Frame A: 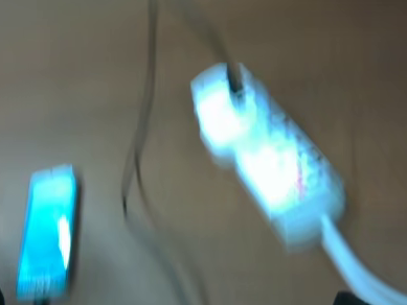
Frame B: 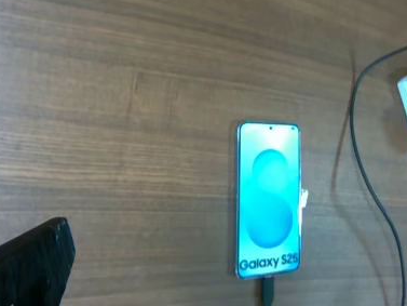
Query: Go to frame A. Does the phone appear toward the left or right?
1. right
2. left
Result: 2.
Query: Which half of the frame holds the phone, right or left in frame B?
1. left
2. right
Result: 2.
